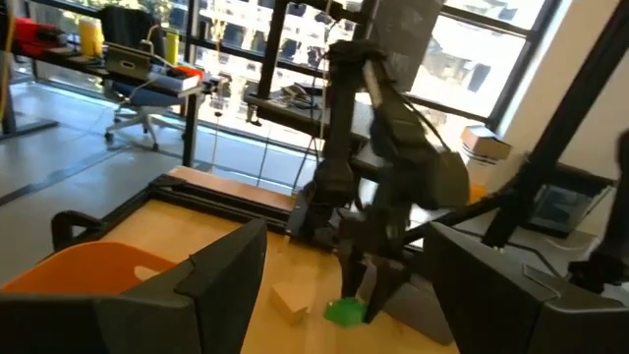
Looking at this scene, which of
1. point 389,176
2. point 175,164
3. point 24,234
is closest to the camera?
point 389,176

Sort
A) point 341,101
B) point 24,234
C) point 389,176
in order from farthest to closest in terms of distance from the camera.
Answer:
1. point 24,234
2. point 341,101
3. point 389,176

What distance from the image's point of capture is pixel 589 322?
0.049 meters

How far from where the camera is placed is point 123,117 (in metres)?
3.069

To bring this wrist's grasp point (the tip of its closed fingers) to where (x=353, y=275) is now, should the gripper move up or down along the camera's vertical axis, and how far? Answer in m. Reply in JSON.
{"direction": "down", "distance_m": 0.115}

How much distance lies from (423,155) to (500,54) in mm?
3543

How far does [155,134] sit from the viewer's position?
3144mm

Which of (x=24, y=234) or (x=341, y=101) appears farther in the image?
(x=24, y=234)

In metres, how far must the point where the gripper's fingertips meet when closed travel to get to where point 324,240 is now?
0.587

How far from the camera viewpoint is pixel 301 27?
10.015 ft

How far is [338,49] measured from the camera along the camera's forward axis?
60.2cm

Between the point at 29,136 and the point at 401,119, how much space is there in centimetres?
322.6

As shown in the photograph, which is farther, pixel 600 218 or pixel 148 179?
pixel 600 218

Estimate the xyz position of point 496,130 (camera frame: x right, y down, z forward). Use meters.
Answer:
(1.907, -0.531, 3.360)

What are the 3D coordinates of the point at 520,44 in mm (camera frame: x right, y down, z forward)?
(2050, -1369, 3179)

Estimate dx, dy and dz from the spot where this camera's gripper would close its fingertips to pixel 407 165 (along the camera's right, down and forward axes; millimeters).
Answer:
(110, -38, 315)

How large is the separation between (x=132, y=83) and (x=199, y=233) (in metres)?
1.604

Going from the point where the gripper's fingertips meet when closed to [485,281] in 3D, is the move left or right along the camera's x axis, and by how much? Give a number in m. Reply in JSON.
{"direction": "right", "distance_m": 0.029}

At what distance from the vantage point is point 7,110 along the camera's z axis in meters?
2.429

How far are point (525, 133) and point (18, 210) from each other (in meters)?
4.054

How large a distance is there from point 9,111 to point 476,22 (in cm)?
419.4

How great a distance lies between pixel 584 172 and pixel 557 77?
3.031 ft

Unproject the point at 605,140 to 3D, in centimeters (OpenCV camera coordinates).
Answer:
(260.8, -36.3, 284.3)

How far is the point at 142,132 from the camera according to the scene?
3127 mm

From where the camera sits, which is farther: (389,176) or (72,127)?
(72,127)

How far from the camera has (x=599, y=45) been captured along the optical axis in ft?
1.648

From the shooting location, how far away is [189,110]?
7.396 feet
